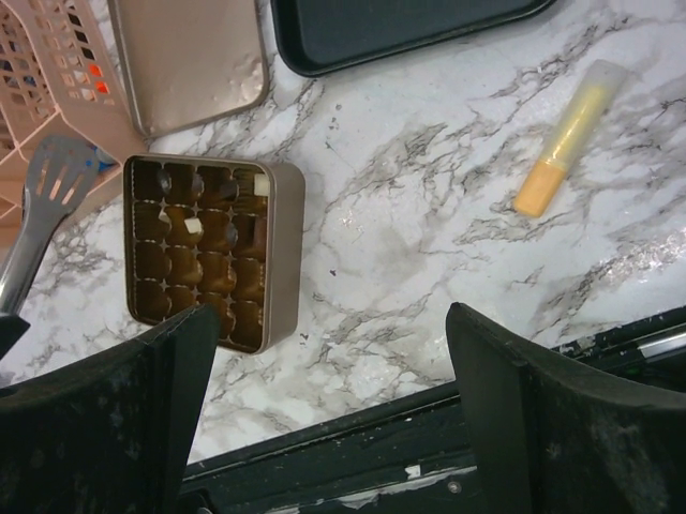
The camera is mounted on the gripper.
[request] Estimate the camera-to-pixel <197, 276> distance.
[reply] About 43.5 centimetres.
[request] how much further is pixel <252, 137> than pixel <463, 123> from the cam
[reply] About 8.3 centimetres.
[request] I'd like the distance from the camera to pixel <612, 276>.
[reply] About 32.2 centimetres.
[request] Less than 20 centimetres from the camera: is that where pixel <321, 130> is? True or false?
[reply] False.
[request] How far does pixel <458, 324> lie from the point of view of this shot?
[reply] About 13.4 centimetres.
